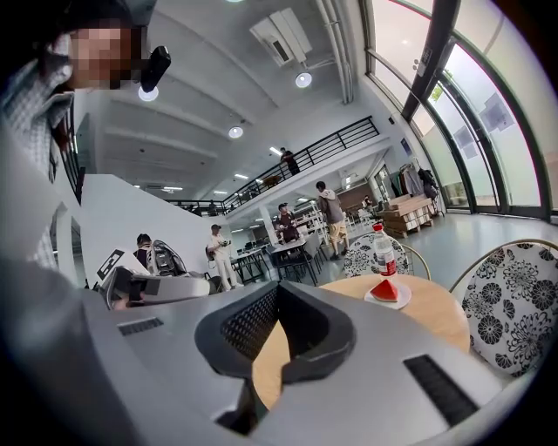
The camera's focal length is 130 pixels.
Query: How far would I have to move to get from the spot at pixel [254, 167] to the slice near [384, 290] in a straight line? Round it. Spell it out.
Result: Five hundred eighty-one centimetres.
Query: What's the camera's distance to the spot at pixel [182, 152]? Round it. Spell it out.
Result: Four hundred eleven centimetres.
